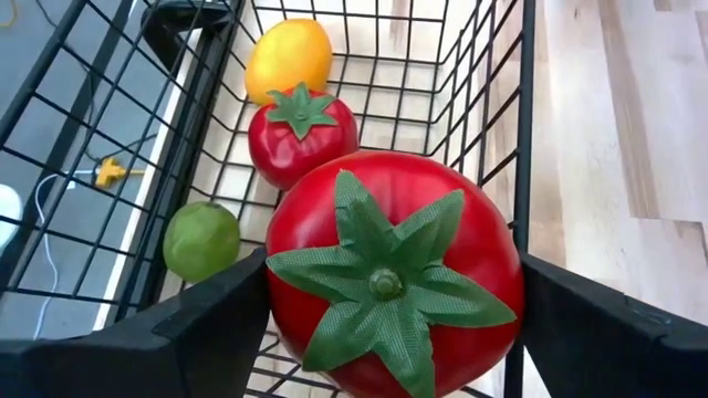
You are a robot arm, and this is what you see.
Q1. Select the object closer to the gripper's fingertips: the red tomato at <393, 271> or the smaller tomato at <300, 133>.
A1. The red tomato.

Q2. are the fingers sitting to the left of the green lime?
A2. No.

Q3. Which is it for the red tomato at <393, 271> to reach the green lime: farther from the camera, or closer to it?
A3. Farther.

Q4. If the green lime were slid to the smaller tomato at <300, 133>, which way would it move in the image, down or up?
A4. Up.

